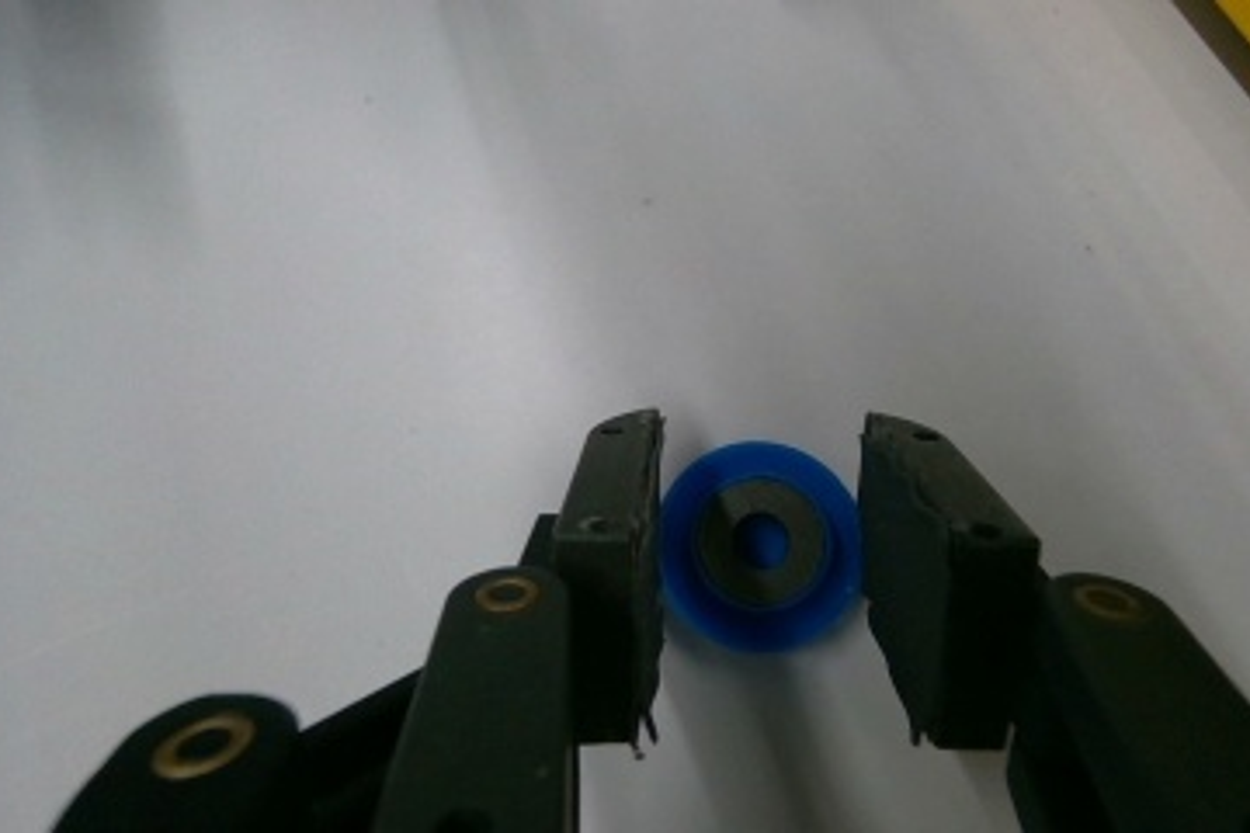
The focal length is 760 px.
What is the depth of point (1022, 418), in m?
0.119
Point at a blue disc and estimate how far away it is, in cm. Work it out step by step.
Pixel: (762, 532)
Opposite edges: (760, 442), (760, 650)
Apparent size = 650 − 442 = 208 px
Real size ≈ 2.4 cm
Distance from the camera = focal length × real size / apparent size = 760 × 2.4 / 208 = 8.8 cm
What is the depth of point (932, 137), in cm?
13.9
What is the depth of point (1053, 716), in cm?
6.5
